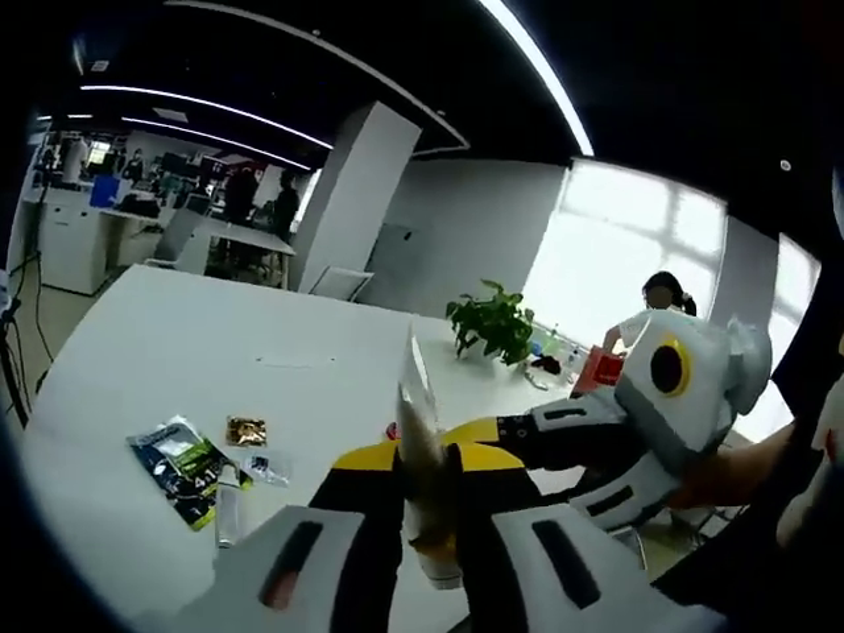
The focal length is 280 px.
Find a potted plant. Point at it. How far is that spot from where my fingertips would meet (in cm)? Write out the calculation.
Where the fingertips would meet: pixel (423, 423), depth ~ 12.4 cm
Potted plant: pixel (496, 322), depth ~ 102.7 cm
Ahead = object depth - fingertip depth = 102.7 - 12.4 = 90.3 cm
Right of the fingertips ~ 25.8 cm
Down from the fingertips ~ -2.5 cm
Straight-line distance = sqrt(ahead**2 + right**2 + down**2) = sqrt(90.3**2 + 25.8**2 + (-2.5)**2) = 93.9 cm
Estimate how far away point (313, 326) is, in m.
0.841
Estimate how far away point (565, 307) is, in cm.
235.3
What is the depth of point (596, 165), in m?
2.195
